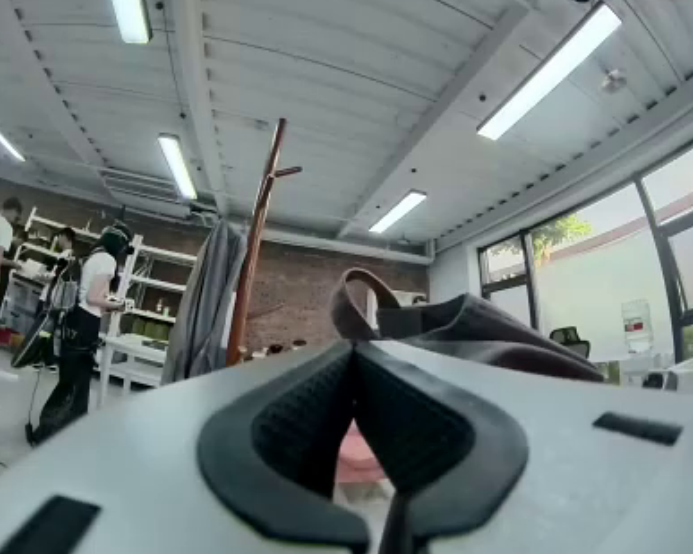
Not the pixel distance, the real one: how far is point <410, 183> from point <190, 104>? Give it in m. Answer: The direct distance between point <410, 183> and point <190, 104> works out to 2.589 meters.
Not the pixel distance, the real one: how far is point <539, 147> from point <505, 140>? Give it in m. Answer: The direct distance between point <539, 147> and point <505, 140> works out to 0.463 meters.
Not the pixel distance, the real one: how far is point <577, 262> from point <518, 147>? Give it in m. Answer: The direct distance between point <577, 262> and point <518, 147> works out to 1.722 meters.
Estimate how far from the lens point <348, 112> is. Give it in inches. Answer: Point <348, 112> is at a depth of 81.4 inches.
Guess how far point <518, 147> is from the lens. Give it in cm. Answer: Point <518, 147> is at a depth of 234.1 centimeters.
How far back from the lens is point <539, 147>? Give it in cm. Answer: The camera is separated from point <539, 147> by 229.1 centimeters.
